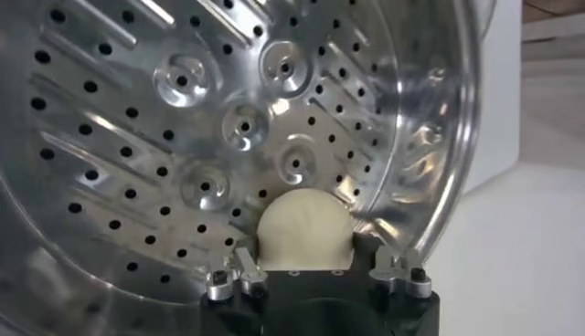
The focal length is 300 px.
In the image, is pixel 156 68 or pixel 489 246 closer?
pixel 156 68

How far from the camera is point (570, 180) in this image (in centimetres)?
53.2

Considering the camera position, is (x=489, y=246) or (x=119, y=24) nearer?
(x=119, y=24)

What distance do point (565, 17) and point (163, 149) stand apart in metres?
1.583

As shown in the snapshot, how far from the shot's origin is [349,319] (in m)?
0.130

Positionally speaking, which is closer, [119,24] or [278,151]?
[119,24]

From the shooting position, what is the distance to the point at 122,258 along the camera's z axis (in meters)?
0.213

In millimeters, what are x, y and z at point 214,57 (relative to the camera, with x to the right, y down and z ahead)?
(-57, -82, 214)

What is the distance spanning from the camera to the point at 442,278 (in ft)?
1.400

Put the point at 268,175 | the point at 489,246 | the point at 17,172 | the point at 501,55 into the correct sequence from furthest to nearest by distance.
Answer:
the point at 501,55 > the point at 489,246 > the point at 268,175 > the point at 17,172

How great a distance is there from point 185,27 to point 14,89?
104 millimetres

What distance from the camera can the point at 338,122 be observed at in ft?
0.750

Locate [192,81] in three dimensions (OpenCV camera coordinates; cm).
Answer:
(-7.2, -6.4, 21.0)

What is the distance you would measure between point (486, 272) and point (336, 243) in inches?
12.38

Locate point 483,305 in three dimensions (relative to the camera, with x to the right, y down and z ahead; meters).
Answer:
(0.239, 0.167, 0.377)

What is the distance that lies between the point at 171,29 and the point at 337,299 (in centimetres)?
19.3

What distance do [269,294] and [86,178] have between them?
0.142m

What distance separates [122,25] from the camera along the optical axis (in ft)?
0.609

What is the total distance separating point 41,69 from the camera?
0.568 ft

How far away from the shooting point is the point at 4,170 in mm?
174

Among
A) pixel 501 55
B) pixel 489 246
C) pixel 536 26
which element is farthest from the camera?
pixel 536 26

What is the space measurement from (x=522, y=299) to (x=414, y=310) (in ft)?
1.108

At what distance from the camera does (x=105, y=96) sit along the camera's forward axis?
0.189 m
